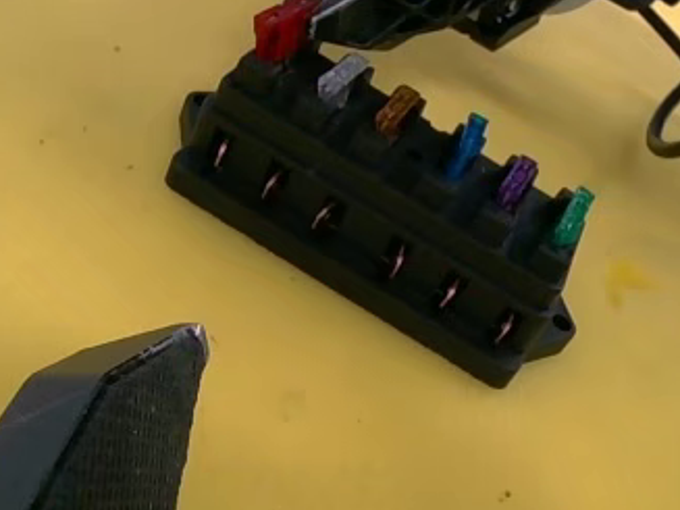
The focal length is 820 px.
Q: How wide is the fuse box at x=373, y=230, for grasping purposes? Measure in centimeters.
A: 4.6 cm or so.
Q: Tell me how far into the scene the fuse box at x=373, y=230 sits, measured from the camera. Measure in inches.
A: Roughly 7.4 in from the viewpoint.
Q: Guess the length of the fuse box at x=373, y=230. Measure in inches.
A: About 3.6 in, I think.
